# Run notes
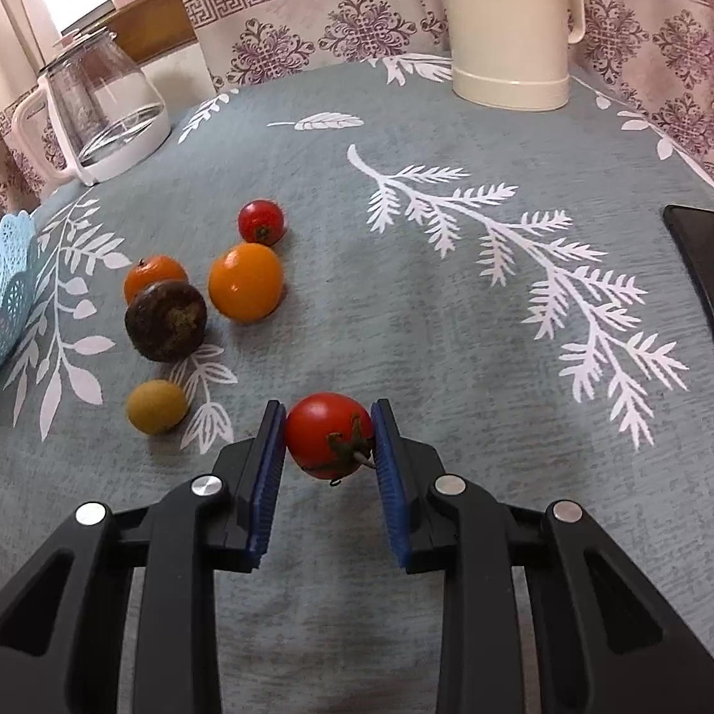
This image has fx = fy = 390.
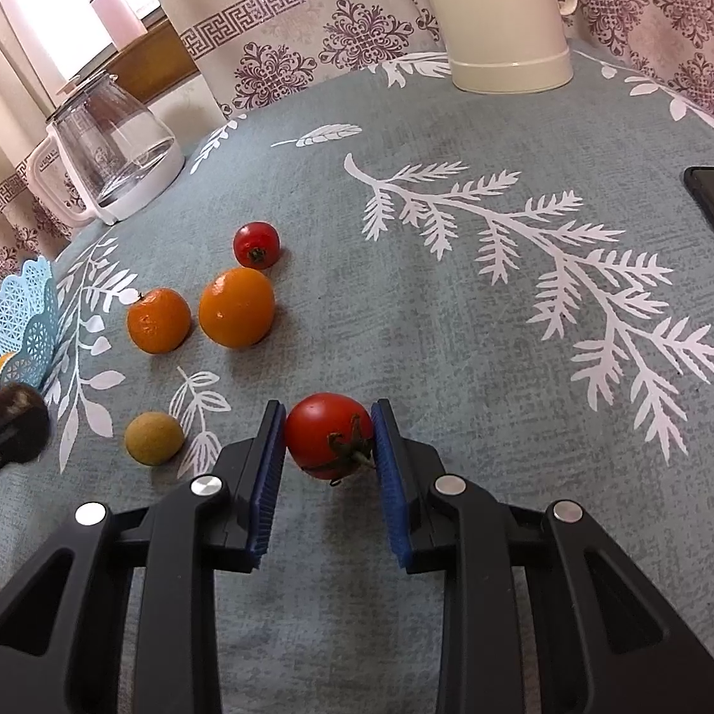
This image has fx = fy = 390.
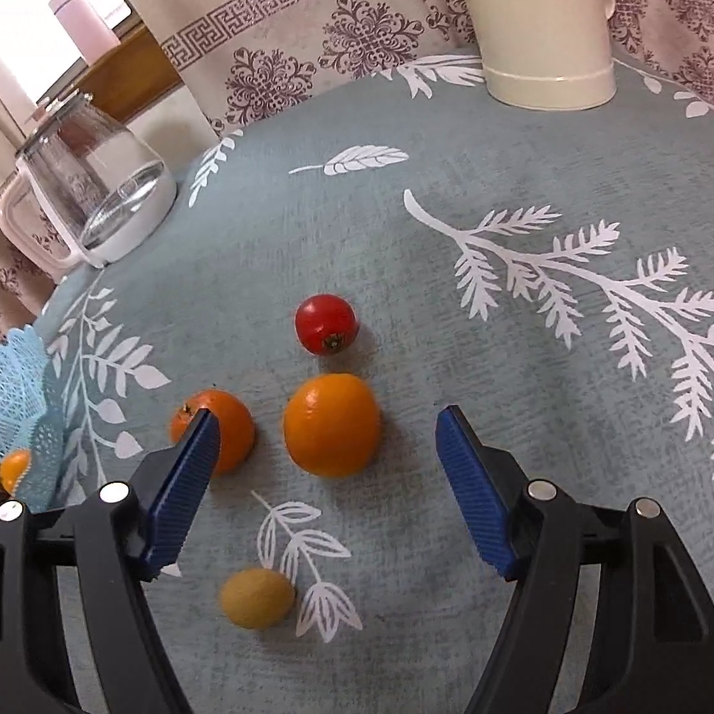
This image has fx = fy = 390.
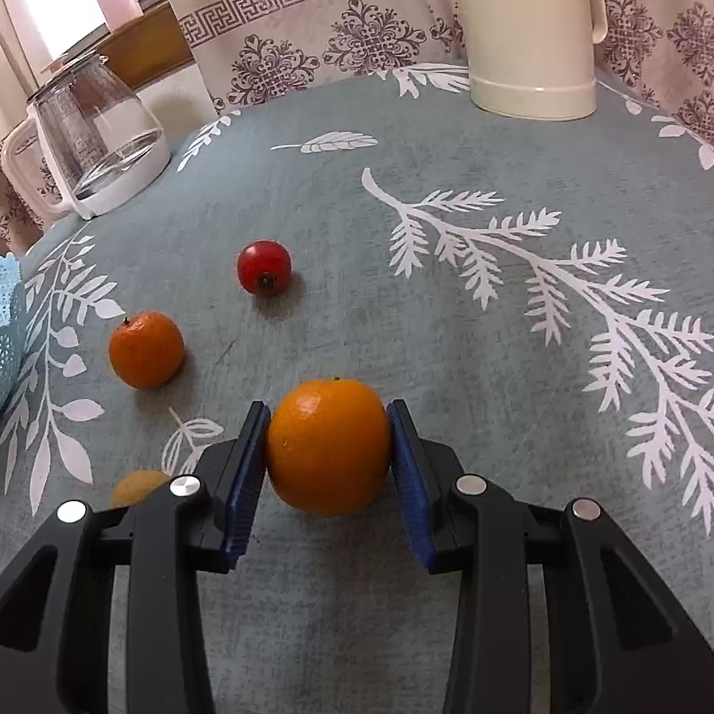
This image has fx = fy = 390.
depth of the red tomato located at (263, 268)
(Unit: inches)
about 8 in
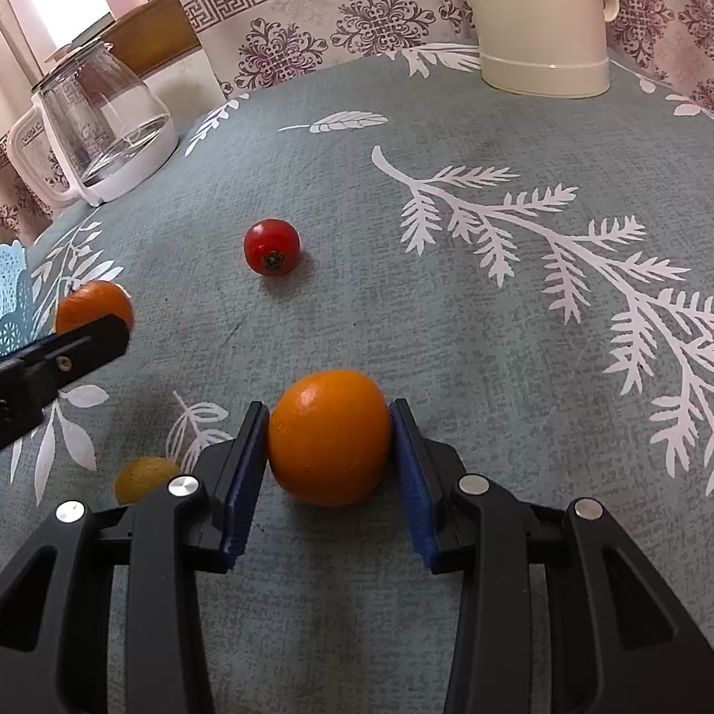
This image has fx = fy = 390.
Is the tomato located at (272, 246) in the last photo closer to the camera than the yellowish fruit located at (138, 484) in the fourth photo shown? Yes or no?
no
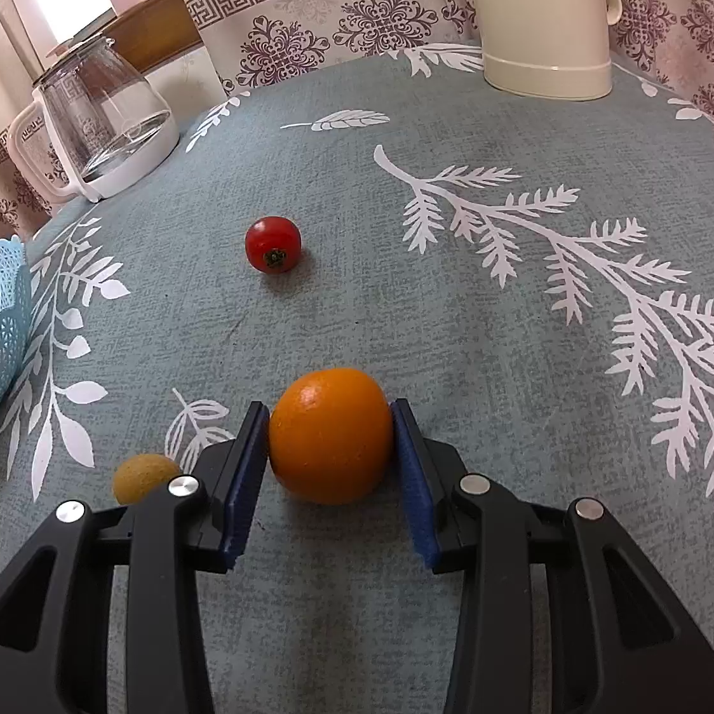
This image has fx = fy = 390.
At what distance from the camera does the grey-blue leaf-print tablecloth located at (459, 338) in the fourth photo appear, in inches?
about 6 in
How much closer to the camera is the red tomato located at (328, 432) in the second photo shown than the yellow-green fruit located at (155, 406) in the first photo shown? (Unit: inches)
2 in
